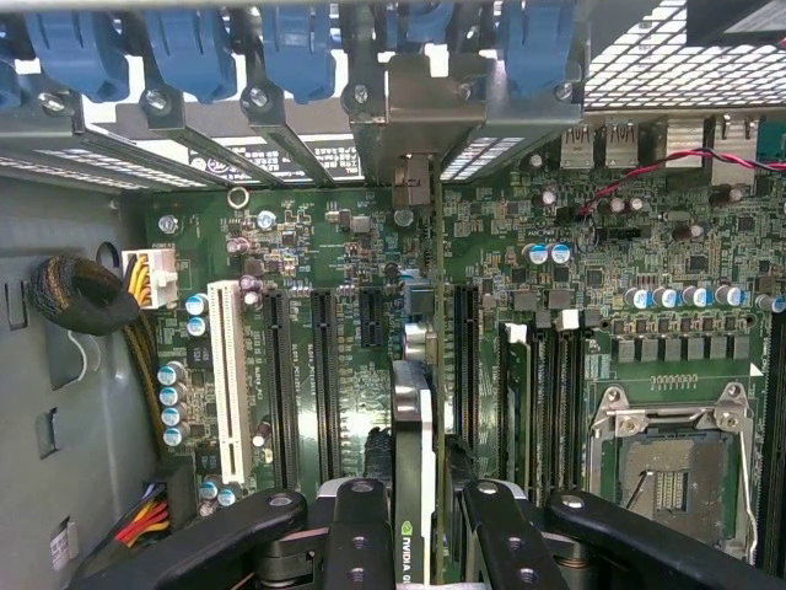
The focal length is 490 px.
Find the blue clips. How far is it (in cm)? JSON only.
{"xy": [296, 51], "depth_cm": 8.2}
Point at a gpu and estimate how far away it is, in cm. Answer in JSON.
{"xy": [414, 430], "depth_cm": 13.5}
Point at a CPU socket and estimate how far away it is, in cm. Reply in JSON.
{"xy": [669, 472], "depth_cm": 22.2}
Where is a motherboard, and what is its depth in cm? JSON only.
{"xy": [333, 258], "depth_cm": 20.8}
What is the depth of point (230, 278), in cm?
20.8
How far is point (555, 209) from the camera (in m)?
0.21
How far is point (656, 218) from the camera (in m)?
0.21
